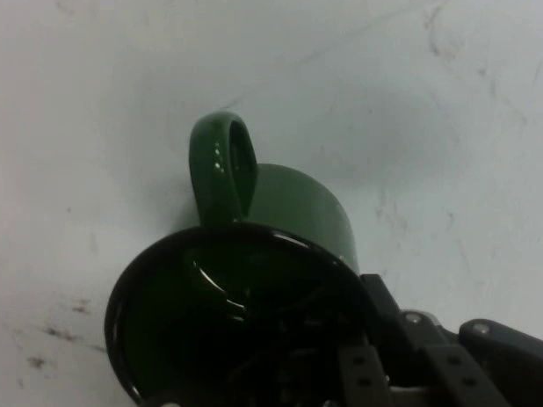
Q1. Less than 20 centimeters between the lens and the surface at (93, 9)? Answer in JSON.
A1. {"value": false}

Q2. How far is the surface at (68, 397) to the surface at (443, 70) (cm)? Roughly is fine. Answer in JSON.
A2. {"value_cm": 28}

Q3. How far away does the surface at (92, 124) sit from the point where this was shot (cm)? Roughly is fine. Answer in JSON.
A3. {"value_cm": 29}

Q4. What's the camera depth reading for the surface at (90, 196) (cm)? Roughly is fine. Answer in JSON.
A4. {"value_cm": 30}

